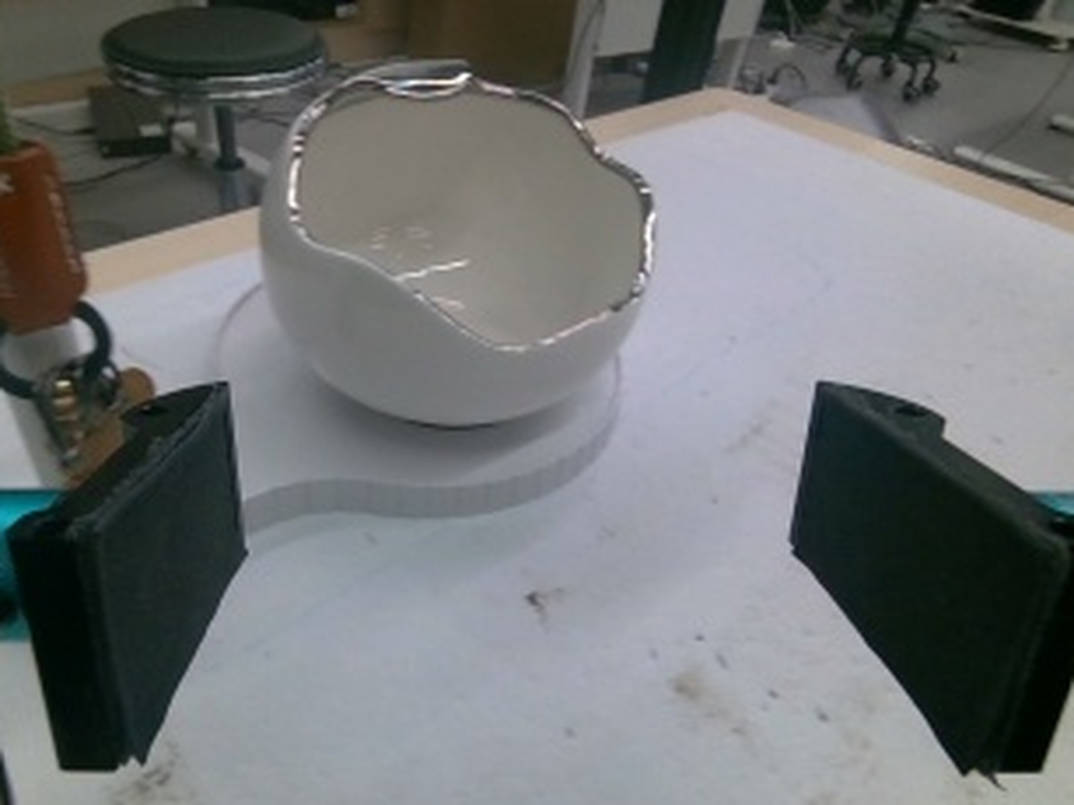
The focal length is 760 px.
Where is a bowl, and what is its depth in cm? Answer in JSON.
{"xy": [463, 264], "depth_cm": 32.2}
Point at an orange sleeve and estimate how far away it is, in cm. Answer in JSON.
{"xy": [22, 239], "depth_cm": 15.0}
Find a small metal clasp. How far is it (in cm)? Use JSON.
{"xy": [75, 400], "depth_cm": 17.4}
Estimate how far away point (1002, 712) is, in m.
0.071
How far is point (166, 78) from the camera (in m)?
1.043
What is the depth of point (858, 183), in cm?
53.6
